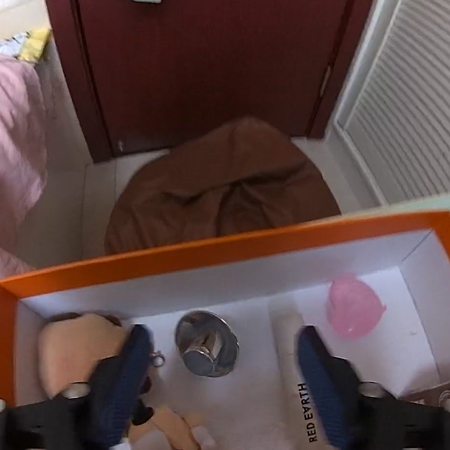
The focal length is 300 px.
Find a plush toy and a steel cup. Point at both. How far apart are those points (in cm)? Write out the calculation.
Plush toy: pixel (73, 347), depth ≈ 12.5 cm
Steel cup: pixel (206, 343), depth ≈ 12.7 cm
Difference in the image plane ≈ 6.4 cm
Depth difference = 12.7 − 12.5 = 0.2 cm
Straight-line distance = √(difference in the image plane² + depth difference²) = √(6.4² + 0.2²) = 6.4 cm
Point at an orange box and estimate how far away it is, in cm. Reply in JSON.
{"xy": [174, 252], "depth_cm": 11.8}
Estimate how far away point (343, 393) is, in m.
0.073
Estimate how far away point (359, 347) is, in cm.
16.4
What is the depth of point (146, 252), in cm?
11.5
